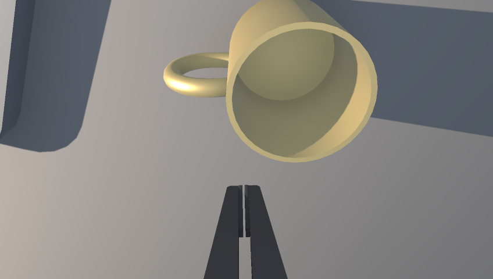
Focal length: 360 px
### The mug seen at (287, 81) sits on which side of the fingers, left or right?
right

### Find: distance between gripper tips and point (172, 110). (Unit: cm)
14.4 cm

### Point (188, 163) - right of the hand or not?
no

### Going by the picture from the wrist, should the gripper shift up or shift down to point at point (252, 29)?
up

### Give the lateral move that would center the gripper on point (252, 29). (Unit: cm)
right: 0.6 cm

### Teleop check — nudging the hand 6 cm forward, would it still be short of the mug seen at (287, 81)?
yes

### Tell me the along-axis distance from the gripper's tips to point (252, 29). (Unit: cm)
7.0 cm

